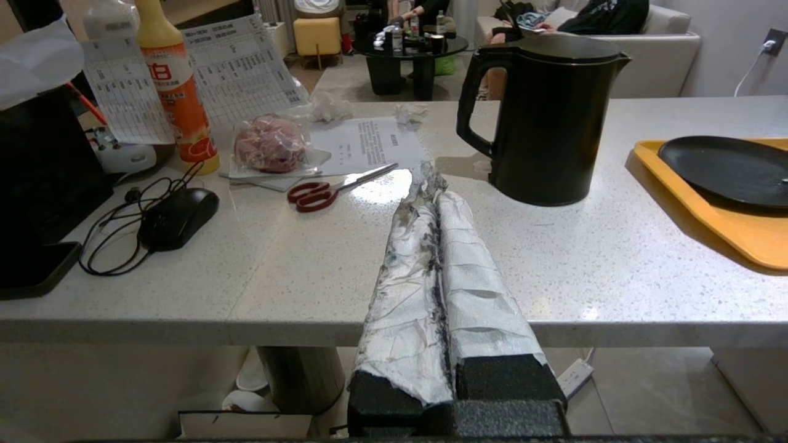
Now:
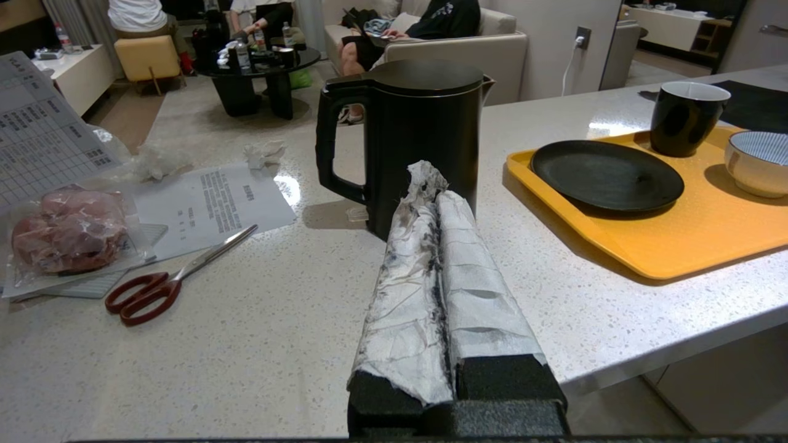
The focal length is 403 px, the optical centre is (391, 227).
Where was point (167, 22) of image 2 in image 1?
[337, 6]
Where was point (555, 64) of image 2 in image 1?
[730, 72]
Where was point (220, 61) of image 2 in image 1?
[376, 43]
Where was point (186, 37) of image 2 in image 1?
[350, 20]
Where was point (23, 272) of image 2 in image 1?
[239, 165]
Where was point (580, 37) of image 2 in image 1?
[770, 41]
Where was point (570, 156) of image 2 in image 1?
[707, 150]
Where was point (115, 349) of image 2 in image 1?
[291, 224]
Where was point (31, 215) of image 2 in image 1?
[248, 129]
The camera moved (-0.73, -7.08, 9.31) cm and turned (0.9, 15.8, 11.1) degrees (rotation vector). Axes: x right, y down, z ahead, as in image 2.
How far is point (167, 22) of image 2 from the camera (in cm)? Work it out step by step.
In image 1: (337, 6)
Lens distortion: small
Corrected for the turn = (337, 6) rotated by (-0.9, -15.8, -11.1) degrees = (172, 21)
Parallax in x = 172 - 167 = 5 px, too small to triangulate
Depth by eye ~ 324.0 cm
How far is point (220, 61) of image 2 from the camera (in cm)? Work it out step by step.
In image 1: (376, 43)
Lens distortion: small
Corrected for the turn = (376, 43) rotated by (-0.9, -15.8, -11.1) degrees = (224, 57)
Parallax in x = 224 - 220 = 4 px, too small to triangulate
Depth by eye ~ 269.1 cm
